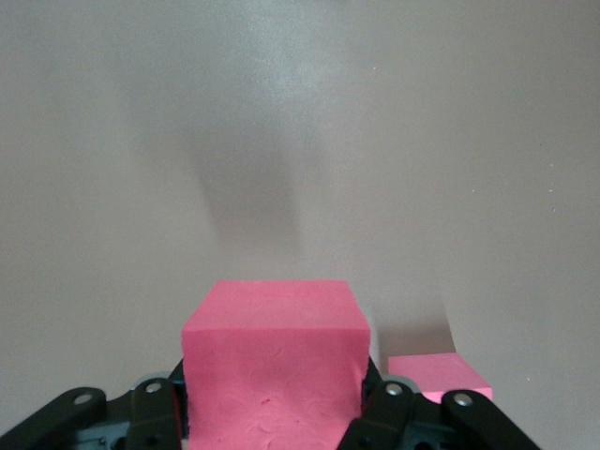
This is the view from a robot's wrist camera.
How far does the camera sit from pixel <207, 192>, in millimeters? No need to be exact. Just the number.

300

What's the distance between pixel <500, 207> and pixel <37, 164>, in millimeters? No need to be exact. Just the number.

385

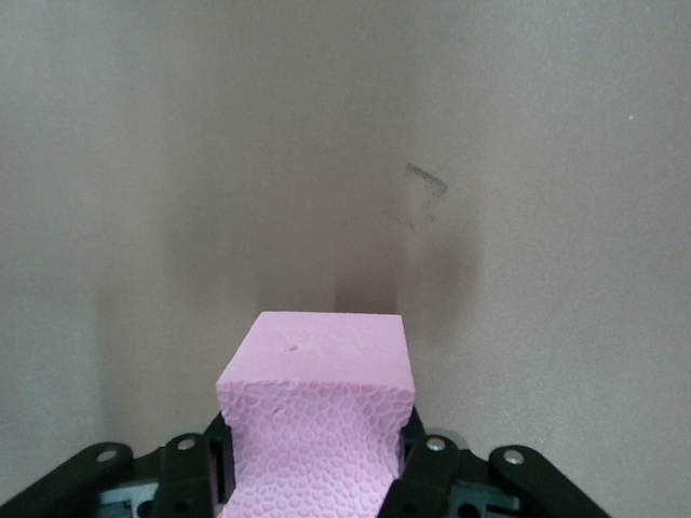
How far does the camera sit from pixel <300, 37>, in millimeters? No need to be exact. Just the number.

185

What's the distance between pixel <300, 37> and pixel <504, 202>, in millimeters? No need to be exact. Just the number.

115

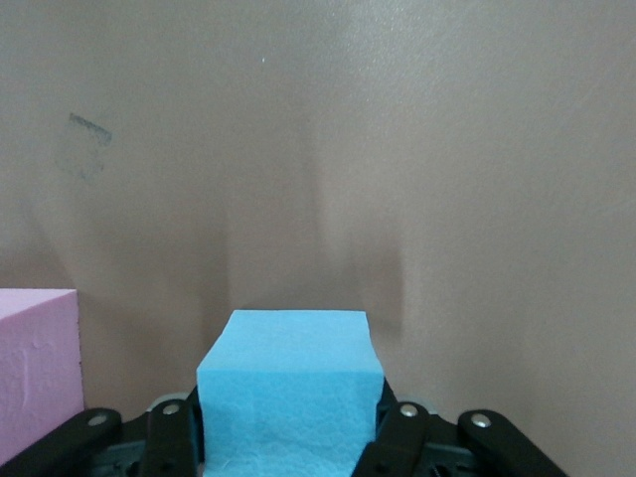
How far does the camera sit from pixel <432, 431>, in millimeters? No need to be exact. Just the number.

100

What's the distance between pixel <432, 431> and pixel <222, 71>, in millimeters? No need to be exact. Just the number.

155

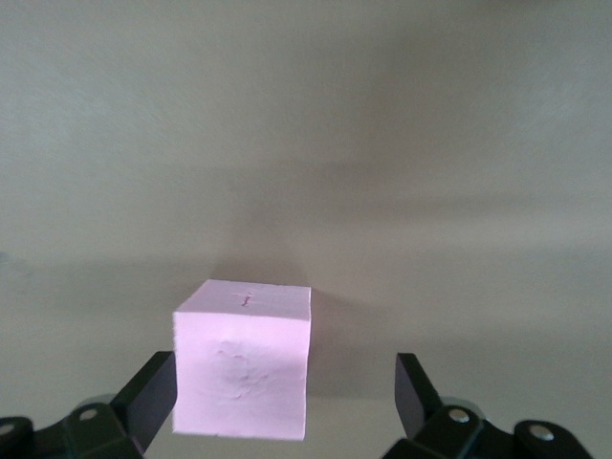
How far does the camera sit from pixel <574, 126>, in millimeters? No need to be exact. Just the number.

210

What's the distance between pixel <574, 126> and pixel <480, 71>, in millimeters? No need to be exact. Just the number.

63

